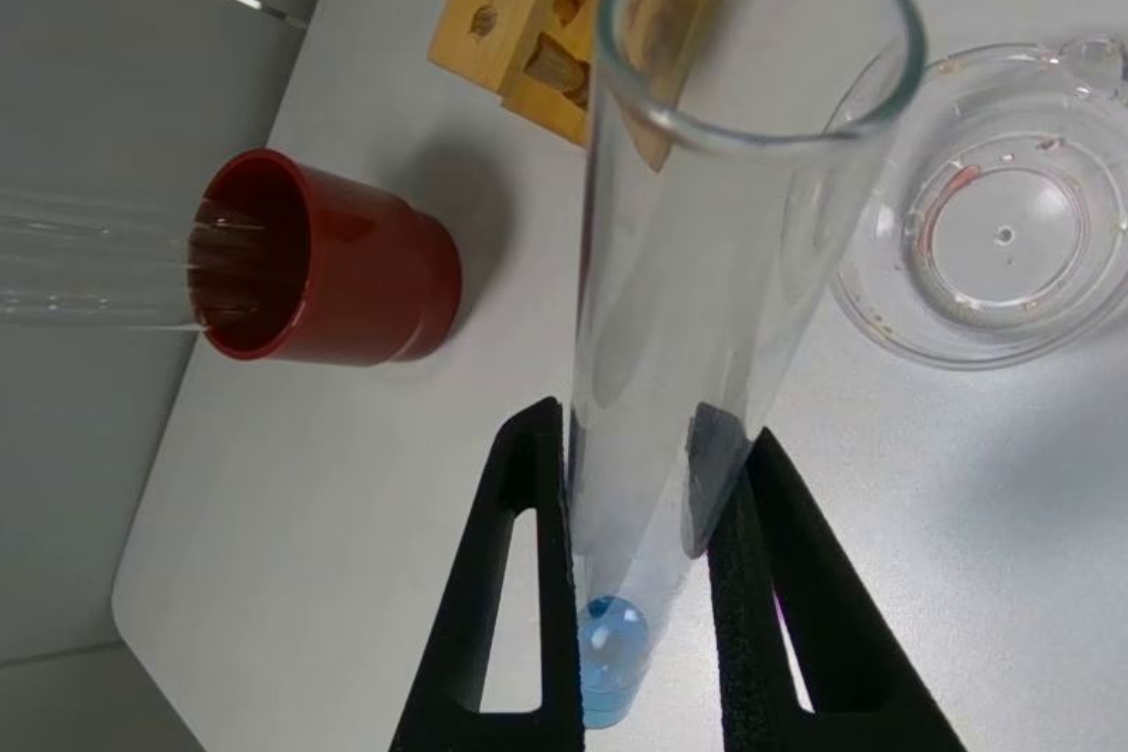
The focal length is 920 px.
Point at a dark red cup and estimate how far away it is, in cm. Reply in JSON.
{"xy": [352, 277], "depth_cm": 35.1}
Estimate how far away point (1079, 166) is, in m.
0.270
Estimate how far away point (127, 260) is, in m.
0.479
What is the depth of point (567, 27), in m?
0.357
